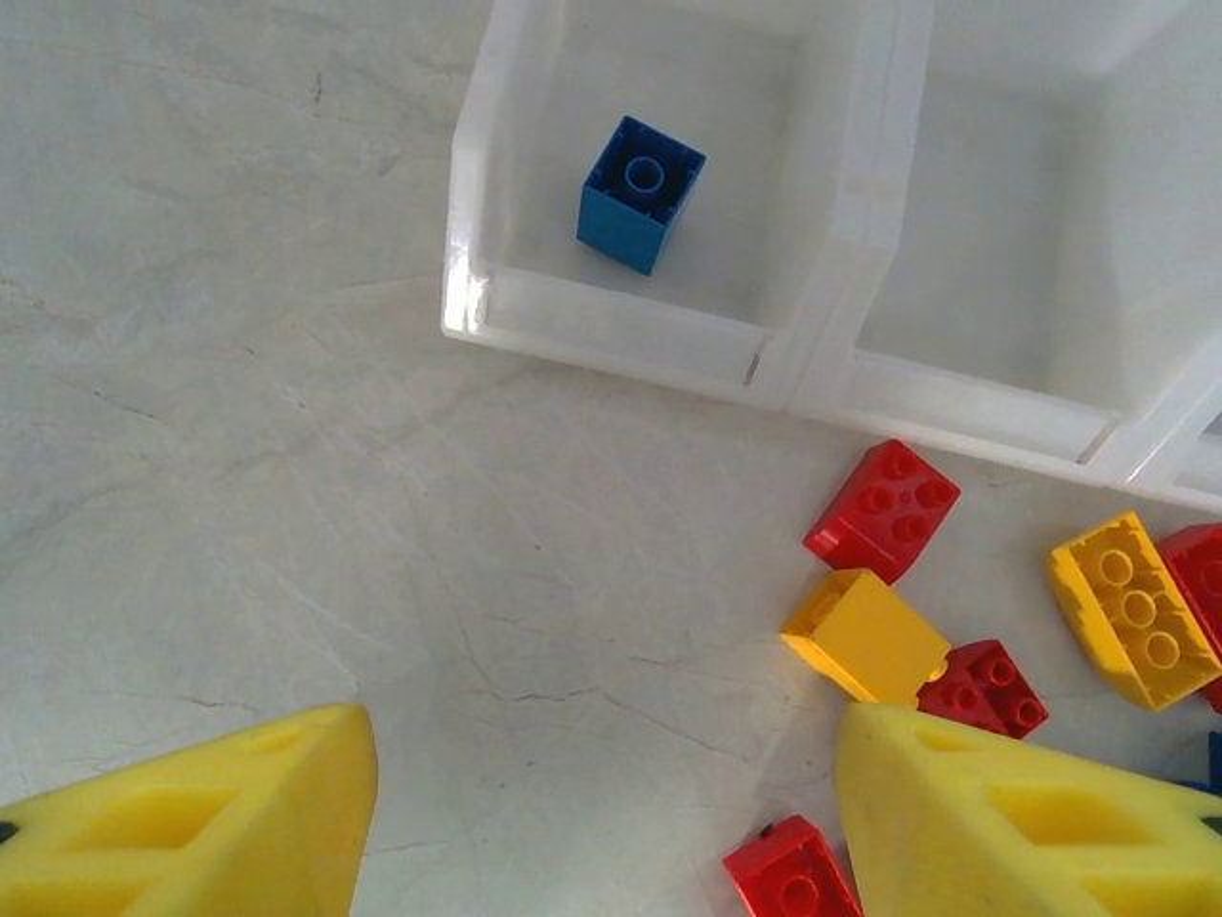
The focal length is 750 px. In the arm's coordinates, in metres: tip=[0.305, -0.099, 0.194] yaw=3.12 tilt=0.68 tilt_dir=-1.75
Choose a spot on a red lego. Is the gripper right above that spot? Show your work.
Red lego: at (892, 501)
Spot straight below the gripper: (541, 668)
Error right in the picture ≈ 0.122 m
Error up in the picture ≈ 0.056 m
Picture right, in the arm's axes = (cos(yaw), sin(yaw)) = (cos(3.12), sin(3.12)) = (-1.000, 0.022)
Picture up, in the arm's axes = (-sin(yaw), cos(yaw)) = (-0.022, -1.000)
Move = error right × picture right + error up × picture up = 0.122 × (-1.000, 0.022) + 0.056 × (-0.022, -1.000) = (-0.123, -0.053) m
Goal = tip + move = (0.305, -0.099) + (-0.123, -0.053) = (0.182, -0.152) m
Length of the move = √((-0.123)² + (-0.053)²) = 0.134 m
Lined up (within 0.02 m)? 0.134 ≥ 0.02, so no
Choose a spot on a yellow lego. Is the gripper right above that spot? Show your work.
Yellow lego: at (1127, 610)
Spot straight below the gripper: (541, 668)
Error right in the picture ≈ 0.214 m
Error up in the picture ≈ 0.017 m
Picture right, in the arm's axes = (cos(yaw), sin(yaw)) = (cos(3.12), sin(3.12)) = (-1.000, 0.022)
Picture up, in the arm's axes = (-sin(yaw), cos(yaw)) = (-0.022, -1.000)
Move = error right × picture right + error up × picture up = 0.214 × (-1.000, 0.022) + 0.017 × (-0.022, -1.000) = (-0.214, -0.012) m
Goal = tip + move = (0.305, -0.099) + (-0.214, -0.012) = (0.091, -0.111) m
Length of the move = √((-0.214)² + (-0.012)²) = 0.214 m
Lined up (within 0.02 m)? 0.214 ≥ 0.02, so no
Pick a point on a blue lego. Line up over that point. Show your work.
Blue lego: at (638, 186)
Spot straight below the gripper: (541, 668)
Error right in the picture ≈ 0.030 m
Error up in the picture ≈ 0.164 m
Picture right, in the arm's axes = (cos(yaw), sin(yaw)) = (cos(3.12), sin(3.12)) = (-1.000, 0.022)
Picture up, in the arm's axes = (-sin(yaw), cos(yaw)) = (-0.022, -1.000)
Move = error right × picture right + error up × picture up = 0.030 × (-1.000, 0.022) + 0.164 × (-0.022, -1.000) = (-0.034, -0.163) m
Goal = tip + move = (0.305, -0.099) + (-0.034, -0.163) = (0.271, -0.262) m
Length of the move = √((-0.034)² + (-0.163)²) = 0.167 m
Lined up already (within 0.02 m)? 0.167 ≥ 0.02, so no
